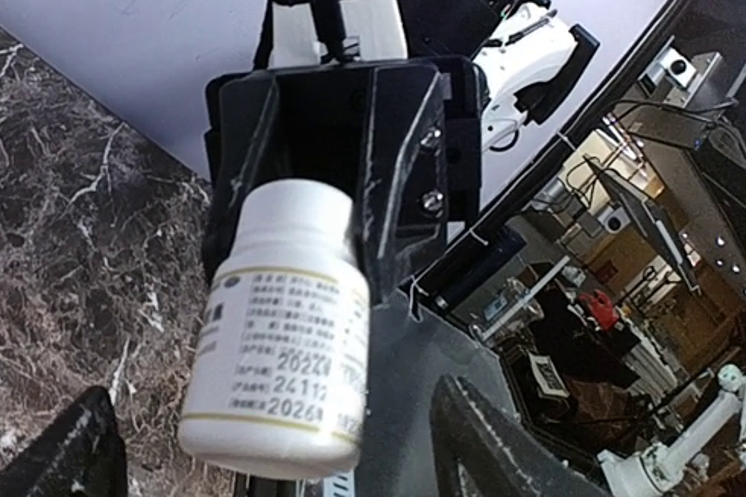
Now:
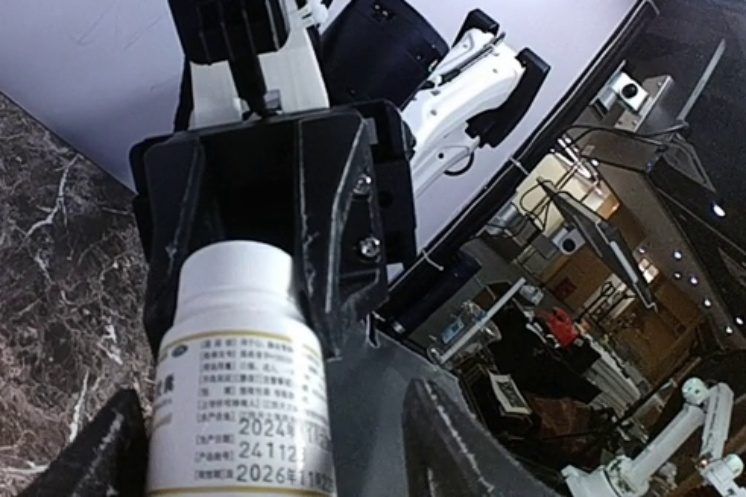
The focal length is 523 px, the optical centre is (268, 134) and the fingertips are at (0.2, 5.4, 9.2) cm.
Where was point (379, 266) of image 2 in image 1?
[439, 221]
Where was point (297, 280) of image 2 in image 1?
[354, 224]
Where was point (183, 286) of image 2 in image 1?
[243, 219]
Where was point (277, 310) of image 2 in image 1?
[330, 252]
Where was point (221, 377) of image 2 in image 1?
[267, 312]
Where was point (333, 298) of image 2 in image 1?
[388, 245]
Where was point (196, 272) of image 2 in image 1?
[258, 207]
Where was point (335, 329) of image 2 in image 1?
[385, 276]
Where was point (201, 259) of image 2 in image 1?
[264, 194]
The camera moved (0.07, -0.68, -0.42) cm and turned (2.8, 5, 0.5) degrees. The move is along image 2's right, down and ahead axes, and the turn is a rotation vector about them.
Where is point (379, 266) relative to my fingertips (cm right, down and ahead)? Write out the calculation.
In image 1: (439, 221)
Lens distortion: too large to triangulate
Depth by eye ≈ 15.8 cm
Right of the camera ≈ 3.5 cm
Down from the camera ≈ 4.1 cm
From the fingertips = (right, down, depth) − fingertips = (3.5, 4.1, 15.8) − (0.2, 5.4, 9.2) = (3.3, -1.3, 6.6) cm
Is that point where the fingertips would close? no
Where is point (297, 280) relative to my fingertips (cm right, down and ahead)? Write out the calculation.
In image 1: (354, 224)
Lens distortion: too large to triangulate
Depth by eye ≈ 10.7 cm
Right of the camera = (x − centre x) × depth ÷ focal length = (297 − 268) × 10.7 ÷ 523 = 0.6 cm
Down from the camera = (y − centre y) × depth ÷ focal length = (280 − 134) × 10.7 ÷ 523 = 3.0 cm
From the fingertips = (right, down, depth) − fingertips = (0.6, 3.0, 10.7) − (0.2, 5.4, 9.2) = (0.4, -2.4, 1.5) cm
Is that point where the fingertips would close? no
